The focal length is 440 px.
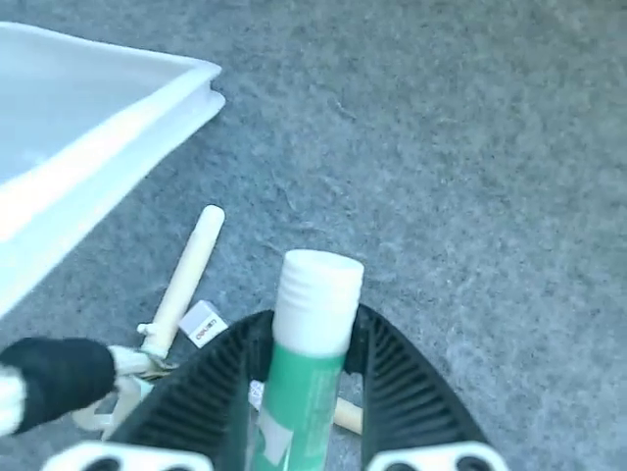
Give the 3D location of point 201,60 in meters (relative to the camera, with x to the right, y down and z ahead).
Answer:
(-0.067, -0.096, 0.241)

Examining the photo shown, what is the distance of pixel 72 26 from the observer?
0.810ft

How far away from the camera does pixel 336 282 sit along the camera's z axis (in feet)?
0.362

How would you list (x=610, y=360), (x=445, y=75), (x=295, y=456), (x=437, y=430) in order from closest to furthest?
(x=437, y=430), (x=295, y=456), (x=610, y=360), (x=445, y=75)

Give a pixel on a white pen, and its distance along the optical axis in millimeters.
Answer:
[186, 270], 211 millimeters

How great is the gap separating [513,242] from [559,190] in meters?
0.037

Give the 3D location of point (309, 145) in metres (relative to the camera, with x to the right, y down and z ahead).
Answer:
(-0.008, -0.047, 0.232)

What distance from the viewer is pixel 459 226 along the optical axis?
0.731 feet

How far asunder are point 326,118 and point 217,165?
2.48 inches

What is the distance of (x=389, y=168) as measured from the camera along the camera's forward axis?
22.9 cm

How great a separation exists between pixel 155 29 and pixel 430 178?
6.76 inches

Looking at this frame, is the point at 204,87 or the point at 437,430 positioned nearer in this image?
the point at 437,430

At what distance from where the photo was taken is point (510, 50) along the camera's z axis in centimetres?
24.1

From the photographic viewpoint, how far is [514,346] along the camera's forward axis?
0.211 m

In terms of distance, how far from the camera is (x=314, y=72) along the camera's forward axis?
24.0cm

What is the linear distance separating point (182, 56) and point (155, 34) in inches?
0.83

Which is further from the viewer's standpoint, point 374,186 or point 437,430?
point 374,186

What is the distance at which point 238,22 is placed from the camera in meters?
0.246
